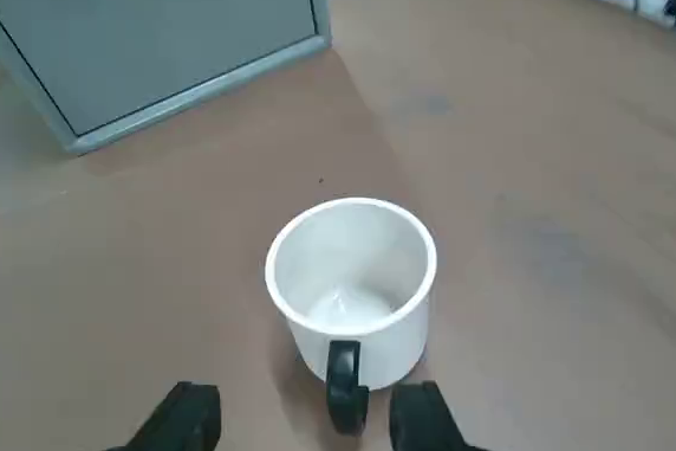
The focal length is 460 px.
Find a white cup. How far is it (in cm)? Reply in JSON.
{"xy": [356, 283], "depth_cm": 32.9}
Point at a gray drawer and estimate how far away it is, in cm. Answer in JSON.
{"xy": [156, 34], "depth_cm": 48.2}
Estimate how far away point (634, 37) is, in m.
0.521
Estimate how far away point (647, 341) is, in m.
0.289
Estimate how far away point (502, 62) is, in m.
0.522
